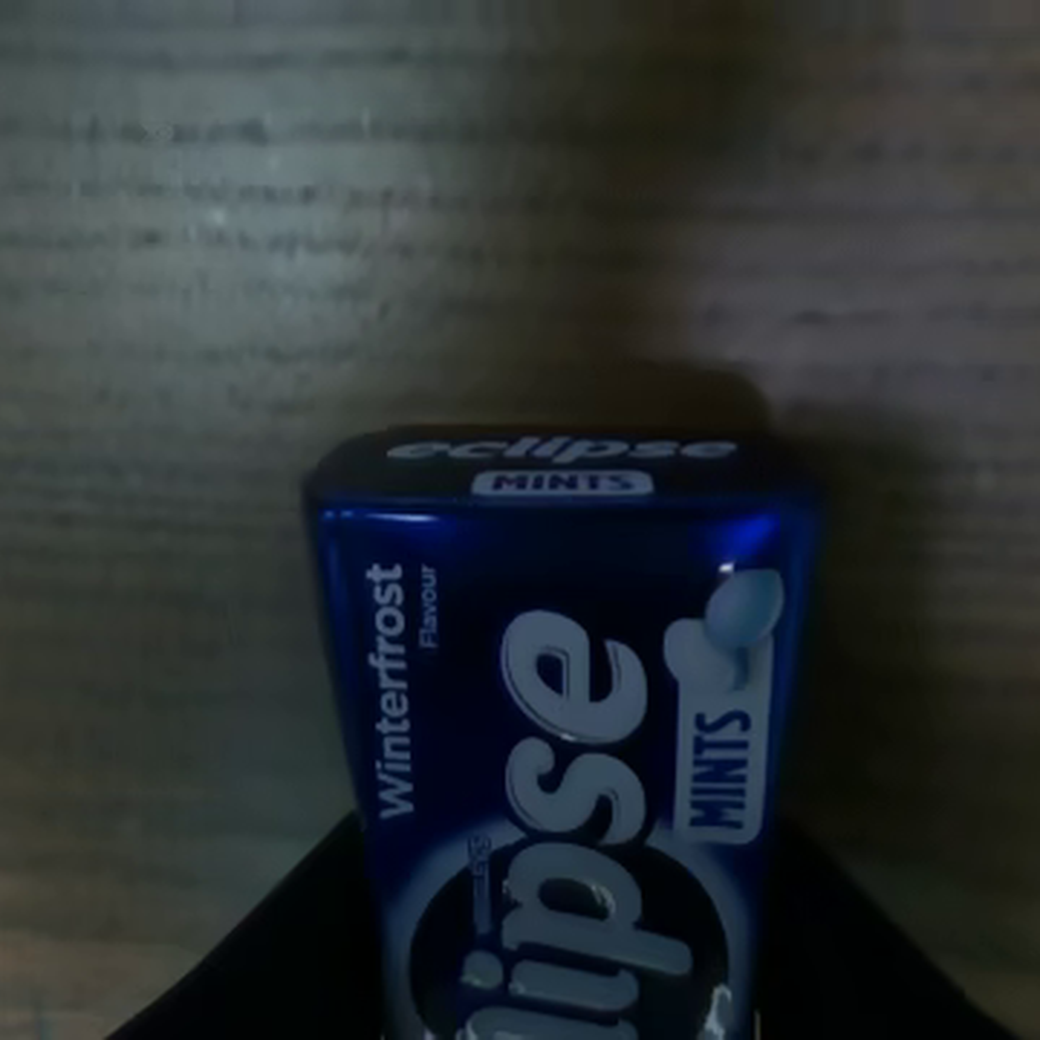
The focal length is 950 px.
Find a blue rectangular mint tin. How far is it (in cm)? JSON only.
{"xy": [567, 567], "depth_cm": 6.3}
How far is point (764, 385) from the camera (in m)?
0.088
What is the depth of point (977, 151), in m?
0.083
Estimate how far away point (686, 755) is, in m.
0.066
